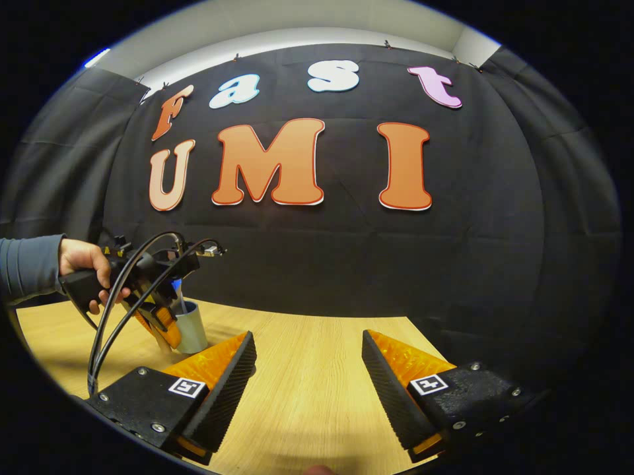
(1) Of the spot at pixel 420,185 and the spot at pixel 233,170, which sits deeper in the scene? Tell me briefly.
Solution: The spot at pixel 233,170, by depth.
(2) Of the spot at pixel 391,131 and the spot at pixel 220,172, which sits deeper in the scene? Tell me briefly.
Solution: The spot at pixel 220,172, by depth.
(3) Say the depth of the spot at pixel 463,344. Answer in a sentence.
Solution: It's about 21 in away.
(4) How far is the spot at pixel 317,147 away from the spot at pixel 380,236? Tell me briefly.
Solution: Estimated: 13 in.
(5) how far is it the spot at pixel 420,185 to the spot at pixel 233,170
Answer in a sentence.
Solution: It comes to 22 in.
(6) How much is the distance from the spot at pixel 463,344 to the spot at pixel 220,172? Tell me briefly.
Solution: About 43 in, straight-line.
